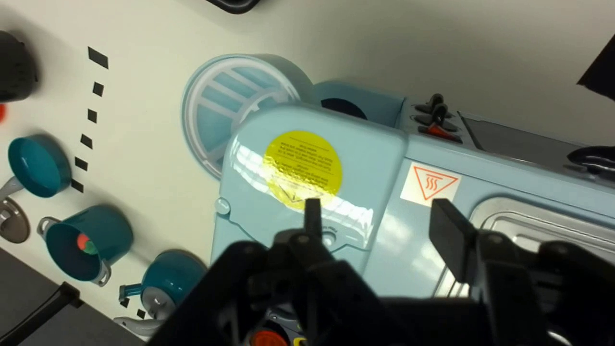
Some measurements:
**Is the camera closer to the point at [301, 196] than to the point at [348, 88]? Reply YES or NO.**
YES.

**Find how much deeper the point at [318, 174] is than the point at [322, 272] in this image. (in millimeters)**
175 mm.

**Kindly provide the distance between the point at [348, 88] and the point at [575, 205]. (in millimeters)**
270 mm.

